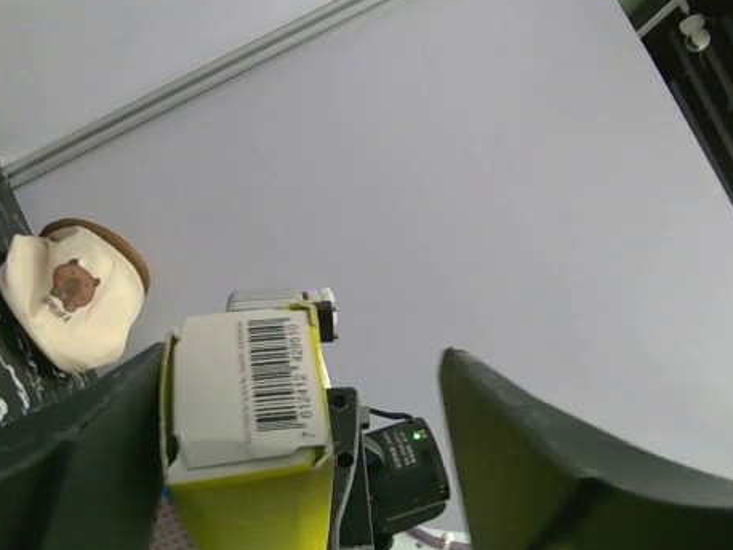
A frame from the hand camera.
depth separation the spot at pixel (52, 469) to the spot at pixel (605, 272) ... 881 mm
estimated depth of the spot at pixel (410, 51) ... 961 mm
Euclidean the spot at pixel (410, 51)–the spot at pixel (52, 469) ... 966 mm
